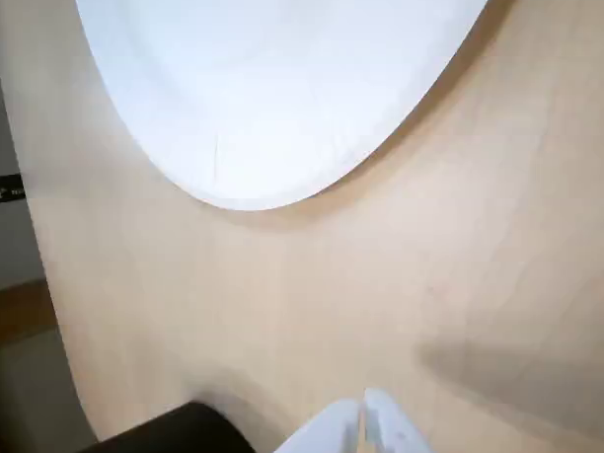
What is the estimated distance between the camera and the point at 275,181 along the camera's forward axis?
101mm

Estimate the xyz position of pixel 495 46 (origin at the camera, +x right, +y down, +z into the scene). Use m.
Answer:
(0.038, -0.035, 0.072)

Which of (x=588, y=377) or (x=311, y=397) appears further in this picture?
(x=311, y=397)

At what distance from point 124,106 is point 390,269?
0.132 m

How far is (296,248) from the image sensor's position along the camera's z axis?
0.112m

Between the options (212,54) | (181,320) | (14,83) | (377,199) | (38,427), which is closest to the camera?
(377,199)

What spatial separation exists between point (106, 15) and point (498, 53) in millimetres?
151

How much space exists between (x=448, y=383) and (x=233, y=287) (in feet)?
0.271

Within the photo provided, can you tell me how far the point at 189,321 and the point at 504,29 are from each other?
0.517 feet

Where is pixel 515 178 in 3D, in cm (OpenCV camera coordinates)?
(4.5, -1.0, 7.6)

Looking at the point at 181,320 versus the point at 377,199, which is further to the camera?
the point at 181,320

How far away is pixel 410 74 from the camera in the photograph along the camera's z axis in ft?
0.249

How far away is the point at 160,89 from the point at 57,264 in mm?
213

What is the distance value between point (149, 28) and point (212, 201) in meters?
0.073

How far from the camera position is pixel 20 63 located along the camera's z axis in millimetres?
218

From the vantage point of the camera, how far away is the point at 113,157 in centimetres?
17.7

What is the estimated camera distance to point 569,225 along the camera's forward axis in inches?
2.87

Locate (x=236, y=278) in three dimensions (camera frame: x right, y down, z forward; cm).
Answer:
(-2.6, 2.1, 13.5)

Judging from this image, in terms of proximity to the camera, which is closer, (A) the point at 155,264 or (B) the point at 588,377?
(B) the point at 588,377

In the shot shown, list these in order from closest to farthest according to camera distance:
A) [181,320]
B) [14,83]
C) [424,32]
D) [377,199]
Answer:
[424,32] → [377,199] → [181,320] → [14,83]

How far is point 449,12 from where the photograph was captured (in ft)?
0.229

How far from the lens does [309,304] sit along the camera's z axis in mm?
114

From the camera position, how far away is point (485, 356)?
8.6cm
